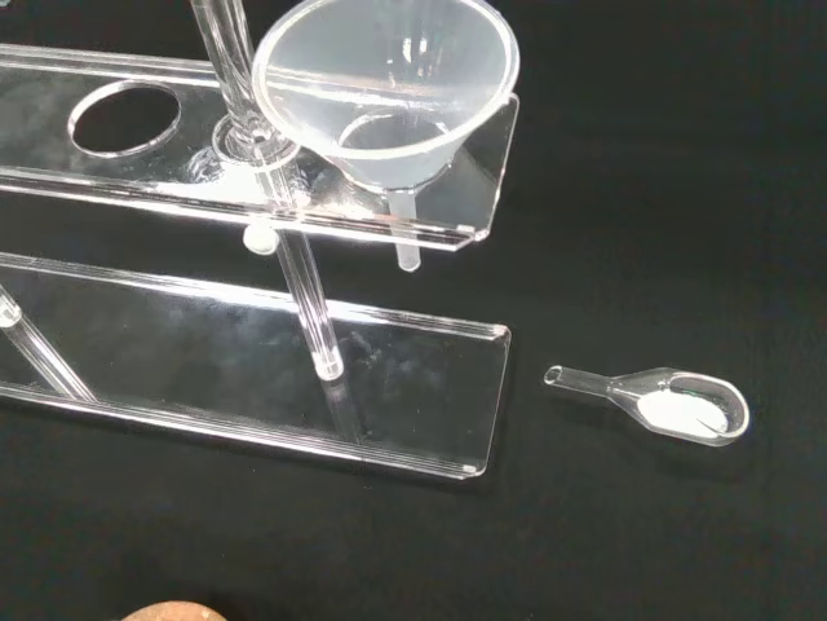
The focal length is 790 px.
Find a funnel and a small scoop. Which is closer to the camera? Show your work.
Funnel: pixel (380, 84), depth ≈ 30.6 cm
Small scoop: pixel (679, 404), depth ≈ 42.4 cm
Comparison: 30.6 < 42.4
Closer to the camera: funnel
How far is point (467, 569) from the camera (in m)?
0.390
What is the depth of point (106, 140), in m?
0.326
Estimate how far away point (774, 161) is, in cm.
53.1
